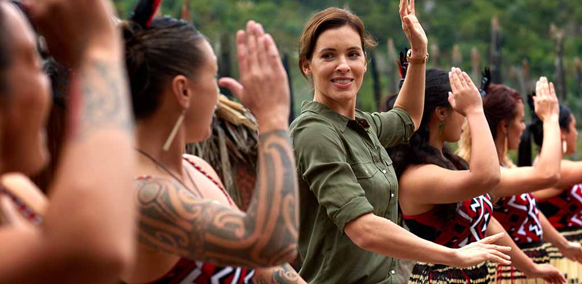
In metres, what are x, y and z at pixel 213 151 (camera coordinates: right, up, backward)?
(-0.53, -0.07, -5.31)

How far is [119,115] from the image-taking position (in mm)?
1240

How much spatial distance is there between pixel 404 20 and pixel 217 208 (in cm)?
188

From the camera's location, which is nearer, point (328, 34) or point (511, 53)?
point (328, 34)

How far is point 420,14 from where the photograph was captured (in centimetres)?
2352

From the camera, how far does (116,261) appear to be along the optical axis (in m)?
1.15

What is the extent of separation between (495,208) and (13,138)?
3.67m

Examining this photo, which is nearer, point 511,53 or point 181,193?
point 181,193

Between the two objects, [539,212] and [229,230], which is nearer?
[229,230]

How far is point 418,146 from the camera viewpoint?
144 inches

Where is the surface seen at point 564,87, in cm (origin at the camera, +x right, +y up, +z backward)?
(450, 90, -1273)

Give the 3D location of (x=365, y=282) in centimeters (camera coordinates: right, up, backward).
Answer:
(28, -52, -285)

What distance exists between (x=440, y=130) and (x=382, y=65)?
1377cm

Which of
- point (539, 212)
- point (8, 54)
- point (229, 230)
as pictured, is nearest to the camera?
point (8, 54)

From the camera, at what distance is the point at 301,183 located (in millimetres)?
2863

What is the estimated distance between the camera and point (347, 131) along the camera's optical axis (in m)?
2.96

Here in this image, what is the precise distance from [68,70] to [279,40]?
1476 centimetres

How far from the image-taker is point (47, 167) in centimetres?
217

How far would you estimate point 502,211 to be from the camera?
4473 mm

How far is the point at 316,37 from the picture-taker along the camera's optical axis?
308 centimetres

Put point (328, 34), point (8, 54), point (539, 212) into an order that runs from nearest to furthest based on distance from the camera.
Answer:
point (8, 54) < point (328, 34) < point (539, 212)

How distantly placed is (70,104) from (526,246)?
3849 millimetres

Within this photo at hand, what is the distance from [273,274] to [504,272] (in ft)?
8.99
